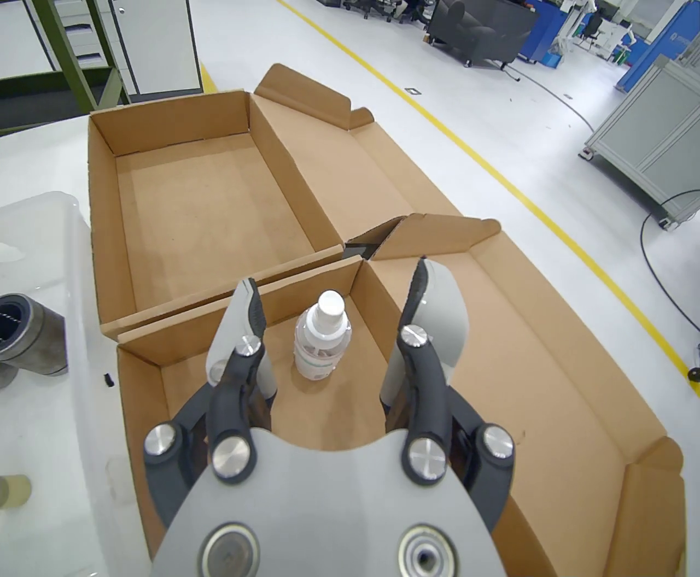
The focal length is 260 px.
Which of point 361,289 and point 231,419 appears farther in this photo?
point 361,289

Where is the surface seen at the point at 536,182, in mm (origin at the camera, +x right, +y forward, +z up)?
(1299, 1690, 634)

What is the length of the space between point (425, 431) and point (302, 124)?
1.464ft

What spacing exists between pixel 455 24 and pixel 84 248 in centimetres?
384.6

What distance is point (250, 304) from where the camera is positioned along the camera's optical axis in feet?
0.351

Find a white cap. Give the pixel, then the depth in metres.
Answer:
(331, 305), 0.143 metres

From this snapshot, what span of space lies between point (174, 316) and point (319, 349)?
120mm

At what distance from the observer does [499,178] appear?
160.9 centimetres

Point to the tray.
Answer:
(44, 208)

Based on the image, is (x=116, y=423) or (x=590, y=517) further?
(x=590, y=517)

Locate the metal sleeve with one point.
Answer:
(27, 333)

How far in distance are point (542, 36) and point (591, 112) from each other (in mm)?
1188

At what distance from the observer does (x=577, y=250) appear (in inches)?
54.71

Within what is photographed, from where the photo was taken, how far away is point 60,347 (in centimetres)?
20.7

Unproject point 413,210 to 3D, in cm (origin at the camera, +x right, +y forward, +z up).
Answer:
(11.3, 42.3, 10.8)

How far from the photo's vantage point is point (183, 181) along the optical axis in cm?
35.9

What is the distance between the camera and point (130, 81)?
1400mm

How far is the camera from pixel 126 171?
1.161 feet

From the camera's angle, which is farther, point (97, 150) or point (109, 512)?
point (97, 150)

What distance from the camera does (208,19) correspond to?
229.0 centimetres
